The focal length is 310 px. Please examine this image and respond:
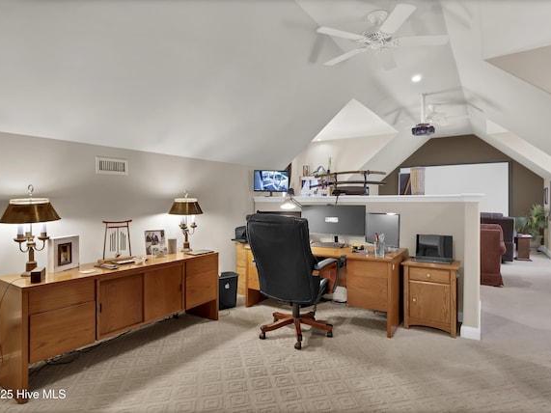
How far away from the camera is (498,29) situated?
2526 millimetres

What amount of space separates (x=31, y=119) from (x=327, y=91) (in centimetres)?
312

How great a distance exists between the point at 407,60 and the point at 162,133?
2924 millimetres

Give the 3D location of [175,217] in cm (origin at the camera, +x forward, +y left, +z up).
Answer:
(364, 116, -13)

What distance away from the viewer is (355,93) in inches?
173

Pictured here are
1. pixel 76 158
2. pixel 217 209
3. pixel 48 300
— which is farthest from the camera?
pixel 217 209

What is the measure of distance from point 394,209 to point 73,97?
3.12 metres

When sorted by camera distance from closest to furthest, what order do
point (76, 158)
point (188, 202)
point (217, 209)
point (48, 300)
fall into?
point (48, 300) → point (76, 158) → point (188, 202) → point (217, 209)

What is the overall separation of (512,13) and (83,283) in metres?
3.84

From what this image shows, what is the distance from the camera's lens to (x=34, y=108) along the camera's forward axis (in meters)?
2.33

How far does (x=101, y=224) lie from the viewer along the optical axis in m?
2.94

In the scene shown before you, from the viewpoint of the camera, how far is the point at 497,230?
450 cm

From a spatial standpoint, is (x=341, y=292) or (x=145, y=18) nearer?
(x=145, y=18)

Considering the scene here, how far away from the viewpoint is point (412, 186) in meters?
3.91

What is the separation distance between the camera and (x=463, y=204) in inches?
117

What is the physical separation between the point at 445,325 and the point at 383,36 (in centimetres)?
260

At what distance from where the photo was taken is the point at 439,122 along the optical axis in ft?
19.0

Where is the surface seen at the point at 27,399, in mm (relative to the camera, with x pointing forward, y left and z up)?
(2048, 1595, -1247)

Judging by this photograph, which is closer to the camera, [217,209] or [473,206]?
[473,206]

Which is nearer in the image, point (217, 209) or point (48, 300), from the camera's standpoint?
point (48, 300)

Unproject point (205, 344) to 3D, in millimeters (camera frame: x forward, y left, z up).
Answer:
(2787, 628, -1232)

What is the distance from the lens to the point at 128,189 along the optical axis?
10.3 feet

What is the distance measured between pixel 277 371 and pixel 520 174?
8332 mm
